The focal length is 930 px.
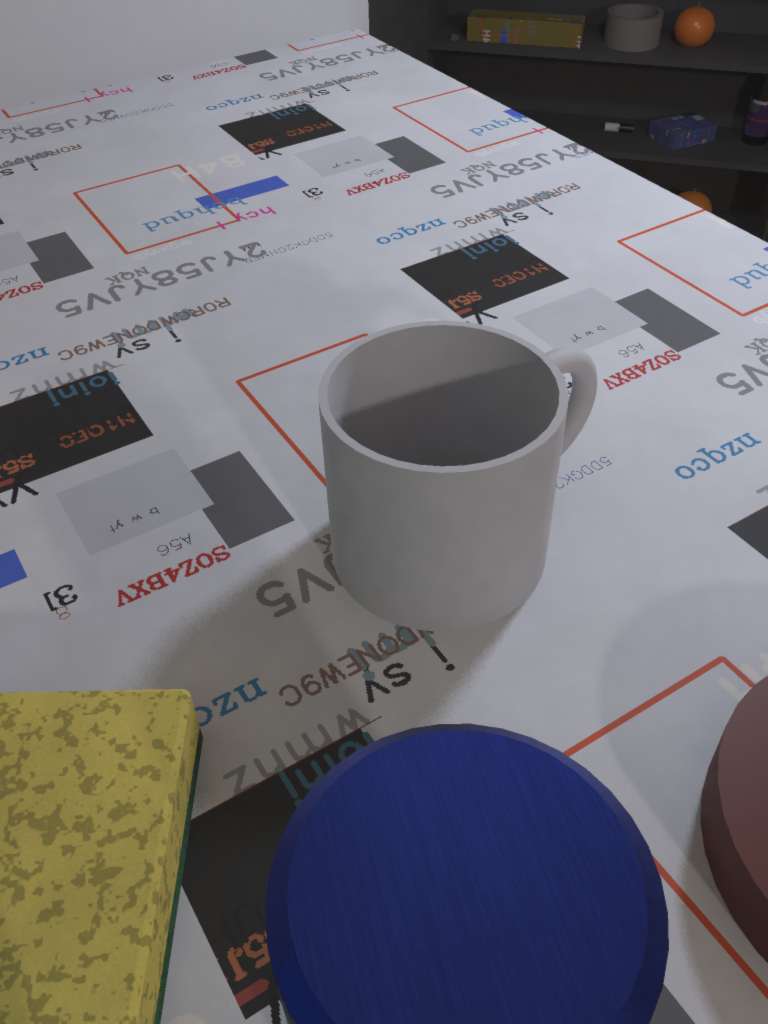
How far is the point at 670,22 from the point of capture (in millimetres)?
1616

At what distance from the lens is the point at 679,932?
26.4 centimetres

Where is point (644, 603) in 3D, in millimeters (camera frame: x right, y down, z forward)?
(98, 34, 350)

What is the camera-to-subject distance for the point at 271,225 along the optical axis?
1.868 feet

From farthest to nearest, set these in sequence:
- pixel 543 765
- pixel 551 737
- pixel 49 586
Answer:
pixel 49 586
pixel 551 737
pixel 543 765

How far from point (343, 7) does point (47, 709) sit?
0.721 metres

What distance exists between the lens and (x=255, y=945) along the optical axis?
265 mm

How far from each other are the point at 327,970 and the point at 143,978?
0.380 feet

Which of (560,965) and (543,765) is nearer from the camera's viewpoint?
(560,965)

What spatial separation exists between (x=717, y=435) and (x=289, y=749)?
240 mm

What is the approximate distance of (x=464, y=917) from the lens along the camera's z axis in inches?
5.83

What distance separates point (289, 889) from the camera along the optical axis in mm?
152

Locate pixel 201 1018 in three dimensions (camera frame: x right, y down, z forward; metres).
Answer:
(-0.049, 0.136, 0.251)

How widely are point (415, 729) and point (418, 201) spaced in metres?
0.474

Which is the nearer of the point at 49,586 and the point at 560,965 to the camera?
the point at 560,965

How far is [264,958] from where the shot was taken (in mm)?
262

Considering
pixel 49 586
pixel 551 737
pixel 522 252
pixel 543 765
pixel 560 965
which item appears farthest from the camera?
pixel 522 252

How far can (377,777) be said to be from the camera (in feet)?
0.545

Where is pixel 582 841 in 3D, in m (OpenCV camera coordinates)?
(0.033, 0.055, 0.157)

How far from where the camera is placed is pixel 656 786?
297mm

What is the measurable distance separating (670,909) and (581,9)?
5.628ft

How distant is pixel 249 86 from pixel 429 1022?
73.1 cm
